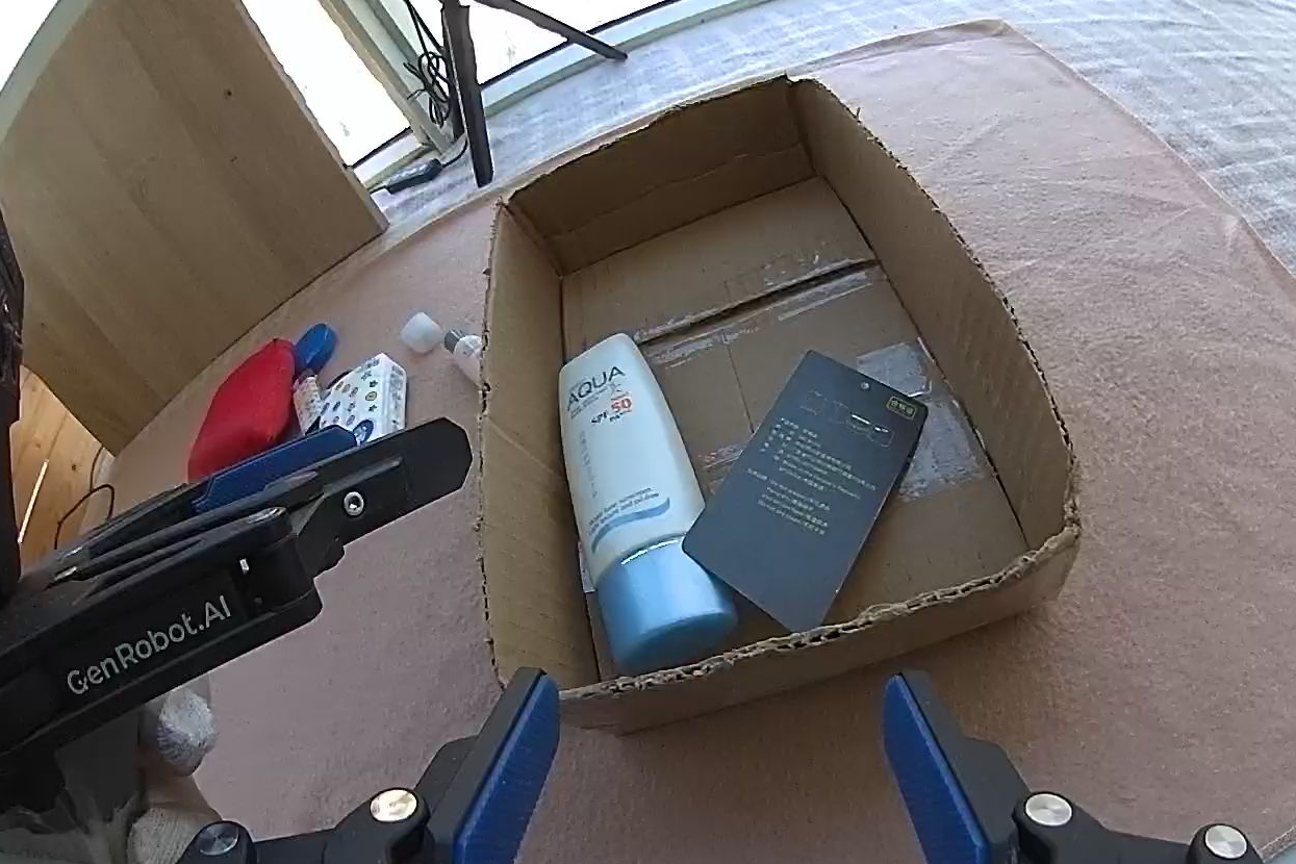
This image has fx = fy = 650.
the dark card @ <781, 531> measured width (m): 0.05
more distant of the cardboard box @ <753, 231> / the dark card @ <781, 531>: cardboard box
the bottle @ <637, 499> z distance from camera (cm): 21
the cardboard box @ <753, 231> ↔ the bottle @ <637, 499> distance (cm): 17
